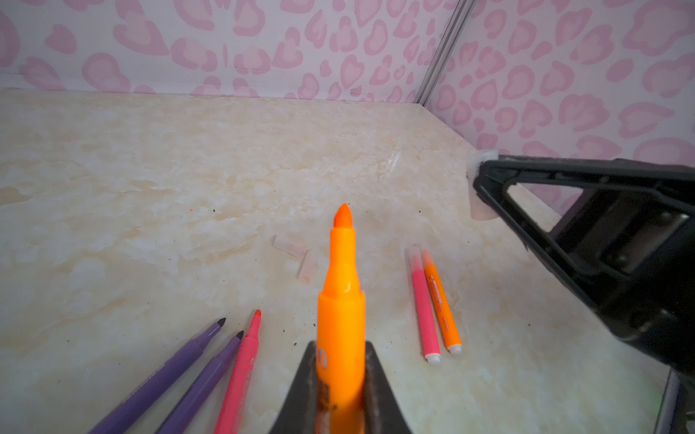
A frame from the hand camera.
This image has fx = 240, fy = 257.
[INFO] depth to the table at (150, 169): 314 mm.
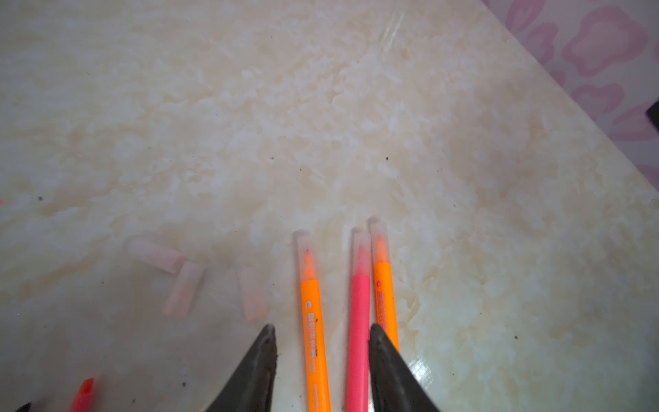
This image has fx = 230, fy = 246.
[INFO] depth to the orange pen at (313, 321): 176 mm.
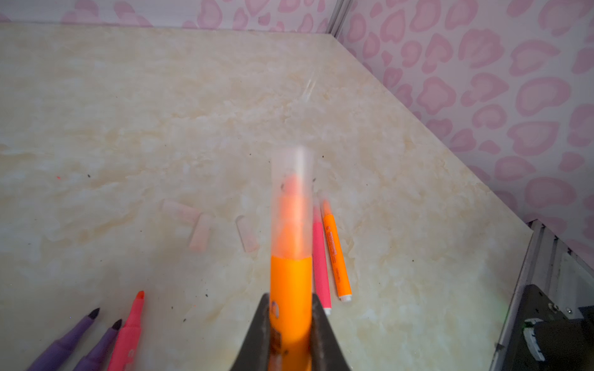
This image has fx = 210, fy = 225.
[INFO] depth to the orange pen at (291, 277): 70 mm.
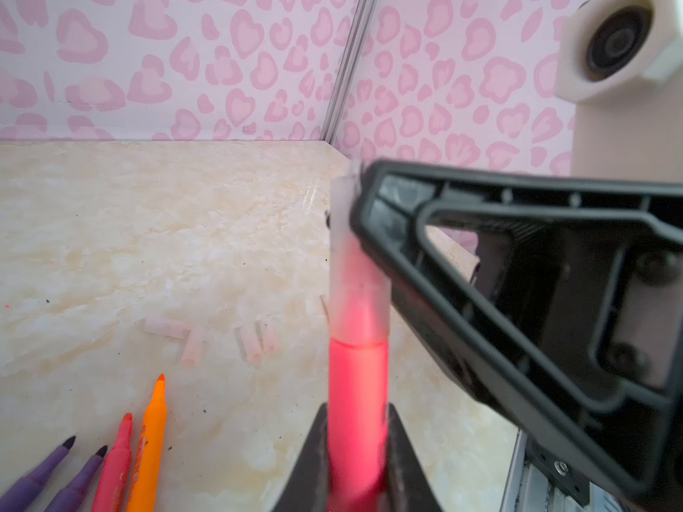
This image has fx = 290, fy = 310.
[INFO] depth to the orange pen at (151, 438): 220 mm.
